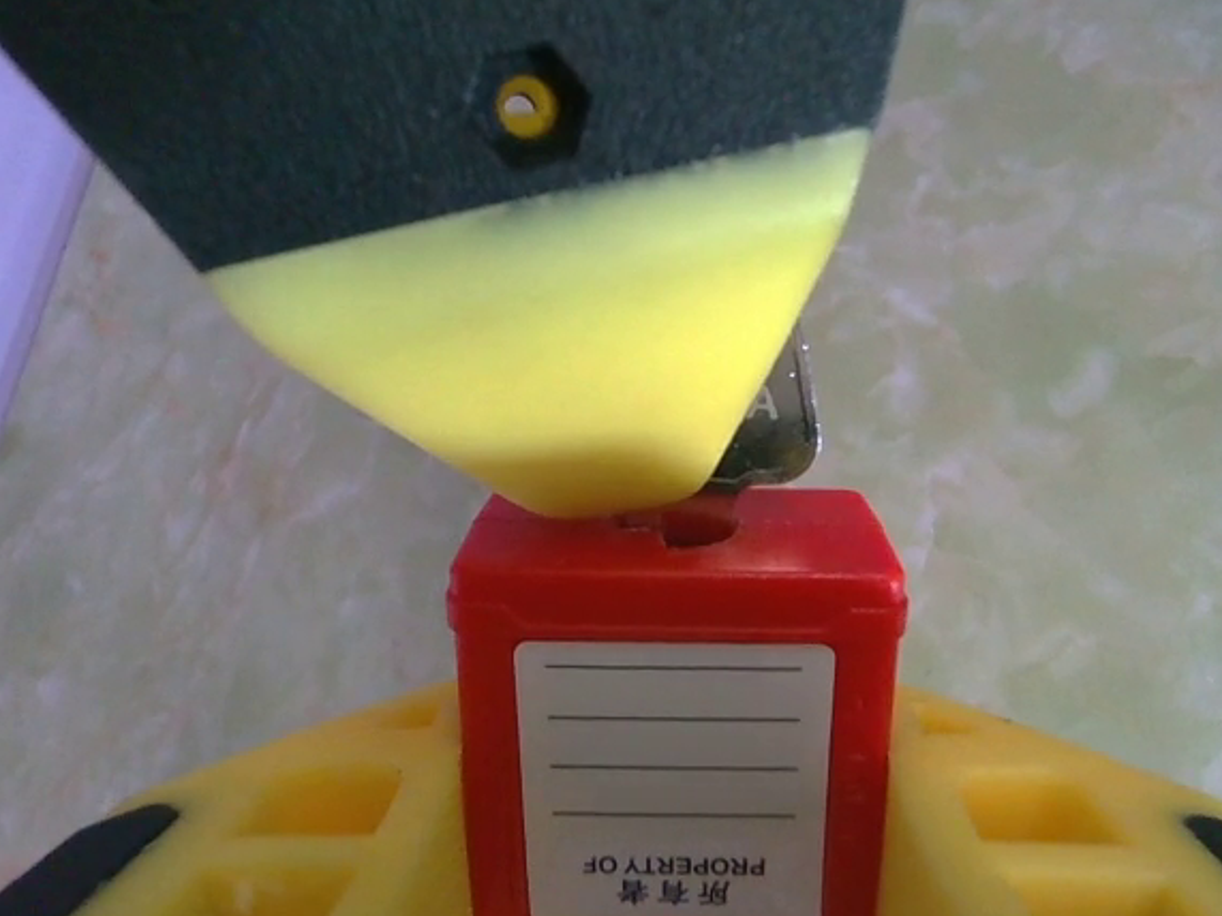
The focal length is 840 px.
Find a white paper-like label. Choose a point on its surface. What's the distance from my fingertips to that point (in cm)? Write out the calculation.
Where the fingertips would meet: at (673, 671), depth: about 9.5 cm
White paper-like label: at (675, 760), depth: about 7.3 cm
Ahead = object depth - fingertip depth = 7.3 - 9.5 = -2.2 cm
Right of the fingertips: about 0.0 cm
Down from the fingertips: about 0.1 cm
Total distance = sqrt(ahead^2 + right^2 + down^2) = sqrt((-2.2)^2 + 0.0^2 + 0.1^2) = 2.2 cm
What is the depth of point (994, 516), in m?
0.26
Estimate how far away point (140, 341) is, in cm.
49.6
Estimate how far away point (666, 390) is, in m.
0.06
